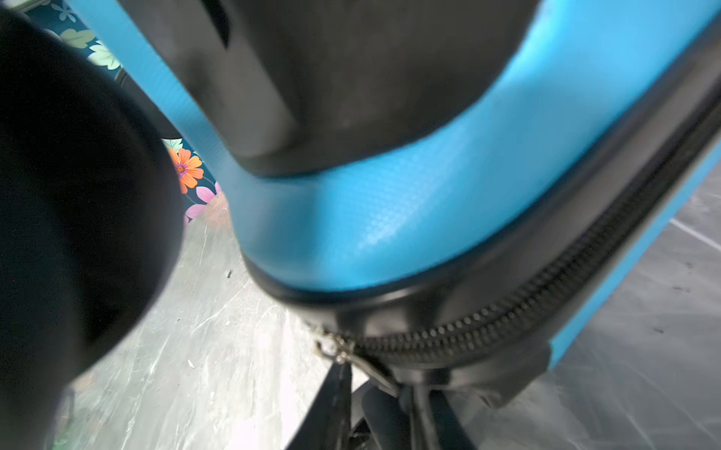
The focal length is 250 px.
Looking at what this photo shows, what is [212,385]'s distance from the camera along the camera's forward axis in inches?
9.78

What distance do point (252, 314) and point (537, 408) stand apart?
0.270 metres

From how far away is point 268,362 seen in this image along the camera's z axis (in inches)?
9.22

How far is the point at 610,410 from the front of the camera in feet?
0.405

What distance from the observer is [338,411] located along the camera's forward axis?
0.214 ft

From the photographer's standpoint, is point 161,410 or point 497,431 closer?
point 497,431

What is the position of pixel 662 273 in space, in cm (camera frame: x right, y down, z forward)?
(16.4, 3.1, 14.5)

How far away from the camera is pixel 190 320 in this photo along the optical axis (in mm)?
330

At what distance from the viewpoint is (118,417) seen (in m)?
0.283

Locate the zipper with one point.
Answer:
(546,296)

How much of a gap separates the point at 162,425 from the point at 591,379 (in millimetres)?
362

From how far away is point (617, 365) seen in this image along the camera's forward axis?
13.2 centimetres

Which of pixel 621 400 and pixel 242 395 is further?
pixel 242 395

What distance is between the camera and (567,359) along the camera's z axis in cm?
14.2

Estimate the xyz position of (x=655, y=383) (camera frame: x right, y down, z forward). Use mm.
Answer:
(135, 76, 122)

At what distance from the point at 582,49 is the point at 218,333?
364 mm

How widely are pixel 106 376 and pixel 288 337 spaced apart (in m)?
0.317

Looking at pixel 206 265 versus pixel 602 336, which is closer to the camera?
pixel 602 336
